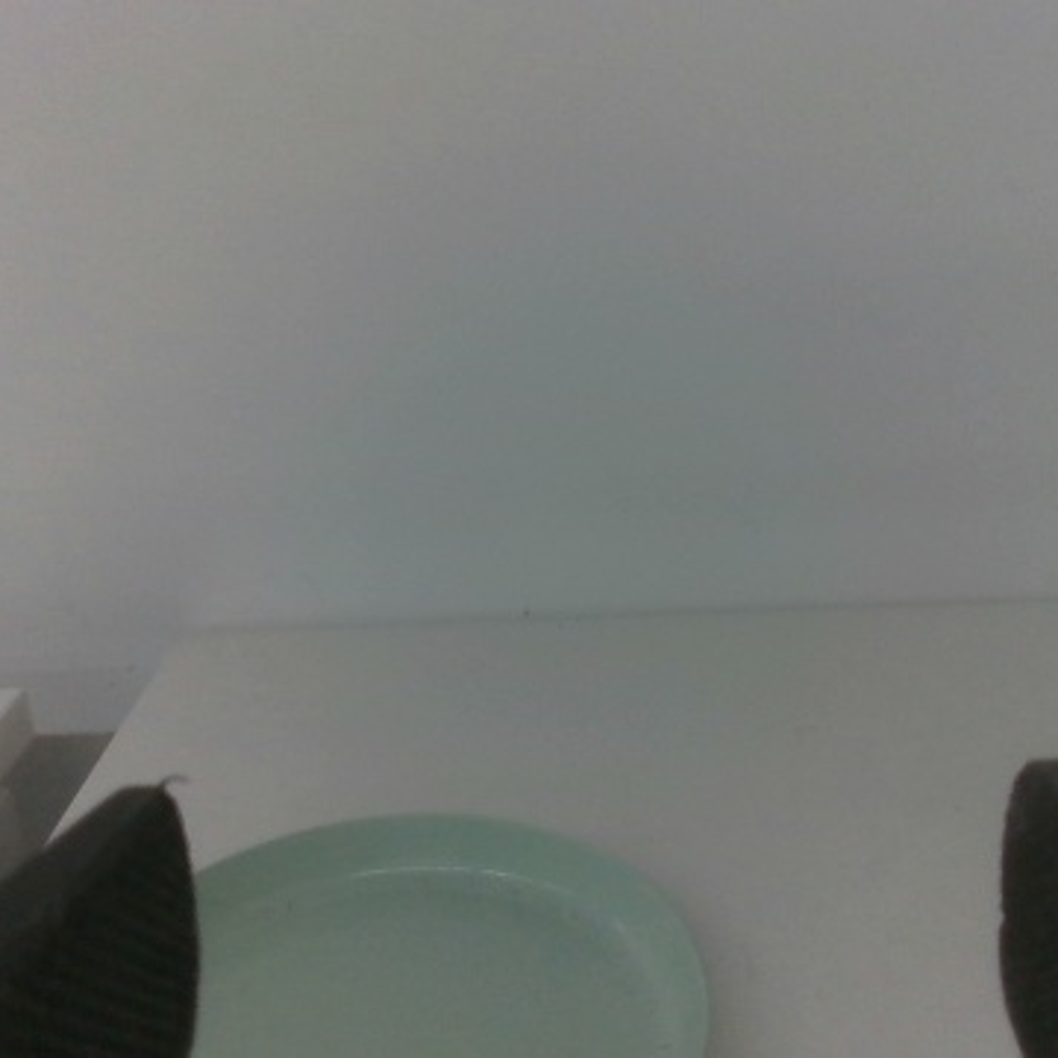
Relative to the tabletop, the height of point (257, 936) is 0 mm.
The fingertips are 202 mm off the tabletop.
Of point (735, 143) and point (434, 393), point (735, 143) is higher.
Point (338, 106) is 243 mm above the tabletop.
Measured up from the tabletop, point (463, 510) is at 56 mm.
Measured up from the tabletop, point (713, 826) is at 0 mm.
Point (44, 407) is 115 mm above the tabletop.
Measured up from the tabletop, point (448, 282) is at 166 mm.
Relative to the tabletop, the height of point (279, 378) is 125 mm.
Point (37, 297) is 167 mm above the tabletop.
